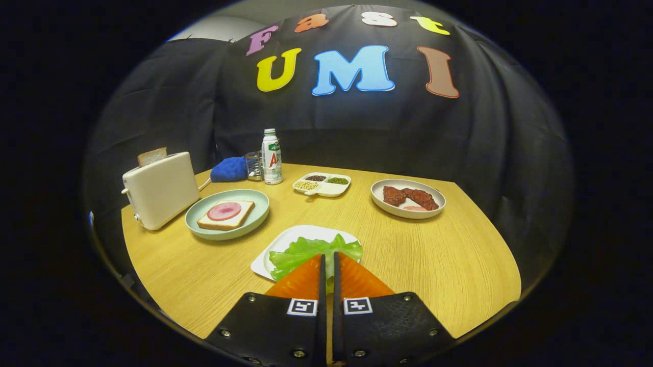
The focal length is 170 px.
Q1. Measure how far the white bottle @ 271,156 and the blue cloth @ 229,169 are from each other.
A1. Roughly 20.4 centimetres in a straight line.

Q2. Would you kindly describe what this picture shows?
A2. A two-fingered gripper with orange tips is over a plate of lettuce, with a toaster, a slice of bread topped with a pink round slice, a bottle and other dishes of food nearby.

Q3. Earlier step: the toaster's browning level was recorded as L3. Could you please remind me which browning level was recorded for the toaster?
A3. L3

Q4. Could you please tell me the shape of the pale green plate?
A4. Round

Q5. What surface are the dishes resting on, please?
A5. They are on a light wooden table.

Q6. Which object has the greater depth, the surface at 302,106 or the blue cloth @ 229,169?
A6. The surface at 302,106 sits farther back.

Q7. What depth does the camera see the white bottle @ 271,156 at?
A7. 50.1 centimetres or so.

